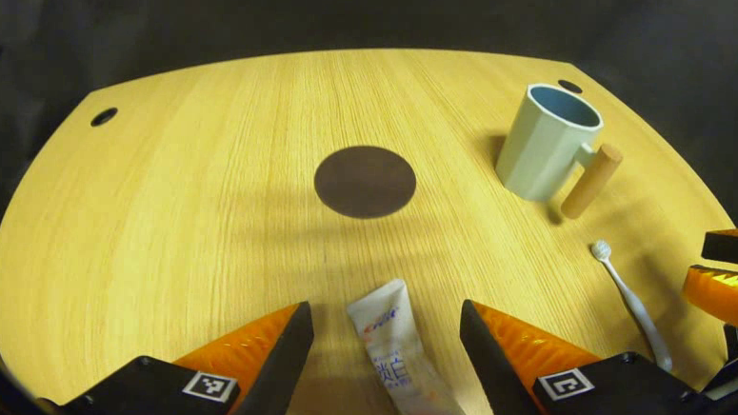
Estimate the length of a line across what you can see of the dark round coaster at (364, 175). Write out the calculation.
True size ≈ 8.3 cm
Opposite edges: (314, 182), (415, 182)
Size in pixels = 415 − 314 = 101 px
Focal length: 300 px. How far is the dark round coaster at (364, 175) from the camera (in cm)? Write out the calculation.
Depth = focal length × true size / size in pixels = 300 × 8.3 / 101 = 24.7 cm
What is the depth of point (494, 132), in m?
0.31
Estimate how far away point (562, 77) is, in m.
0.47
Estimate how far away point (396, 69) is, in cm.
39.7
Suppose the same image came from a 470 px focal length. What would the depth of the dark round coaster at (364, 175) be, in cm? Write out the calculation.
Depth = focal length × true size / size in pixels = 470 × 8.3 / 101 = 38.6 cm
